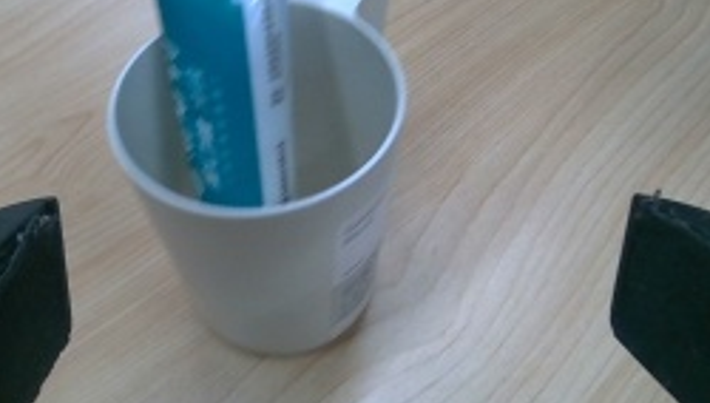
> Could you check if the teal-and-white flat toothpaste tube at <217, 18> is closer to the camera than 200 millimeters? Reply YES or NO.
YES
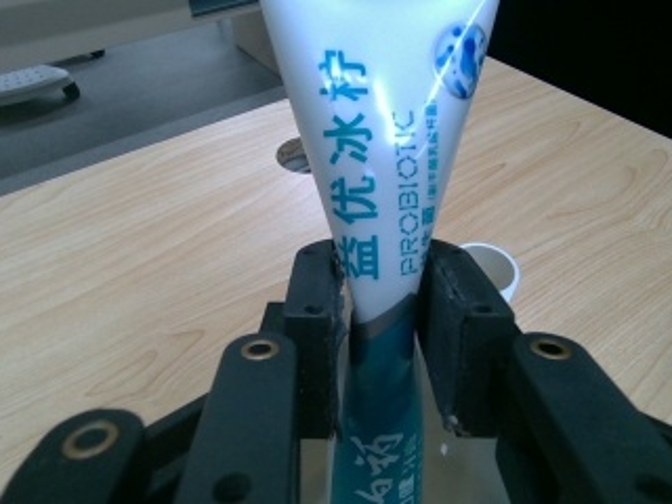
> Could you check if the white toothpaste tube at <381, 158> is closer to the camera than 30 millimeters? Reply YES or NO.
NO
